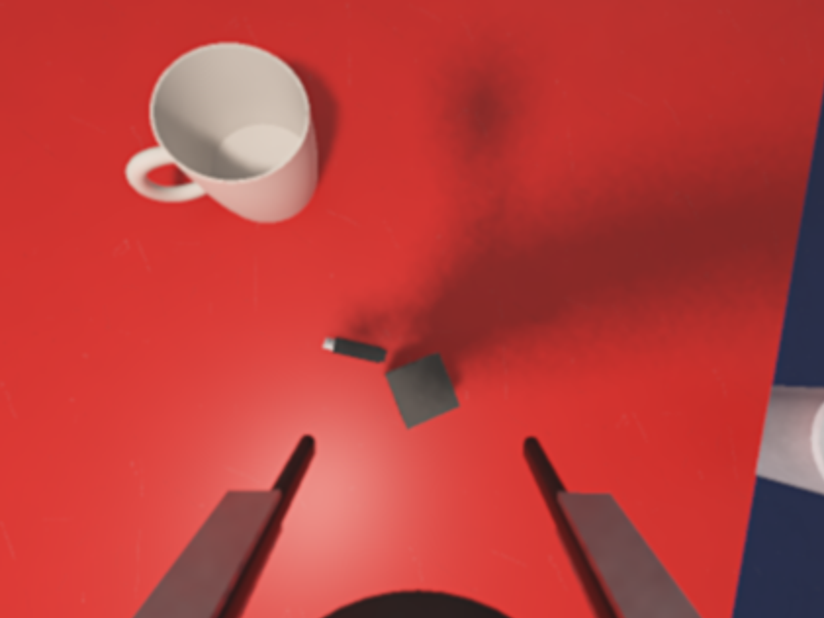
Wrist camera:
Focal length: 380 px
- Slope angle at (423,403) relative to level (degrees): 0°
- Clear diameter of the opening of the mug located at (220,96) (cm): 8.6 centimeters
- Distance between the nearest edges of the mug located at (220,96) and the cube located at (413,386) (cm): 13.6 centimeters
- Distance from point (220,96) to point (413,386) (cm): 23.9 centimeters
